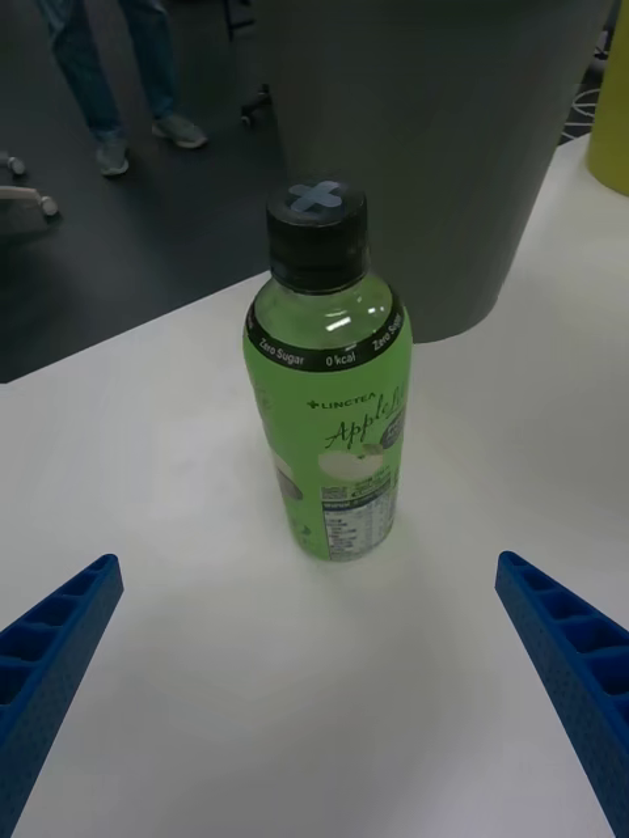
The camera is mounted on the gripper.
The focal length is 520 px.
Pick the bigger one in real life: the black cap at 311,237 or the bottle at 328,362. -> the bottle
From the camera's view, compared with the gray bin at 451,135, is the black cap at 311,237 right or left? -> left
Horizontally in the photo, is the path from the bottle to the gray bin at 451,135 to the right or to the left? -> right
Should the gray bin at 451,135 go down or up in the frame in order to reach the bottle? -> down
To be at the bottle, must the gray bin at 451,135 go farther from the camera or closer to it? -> closer
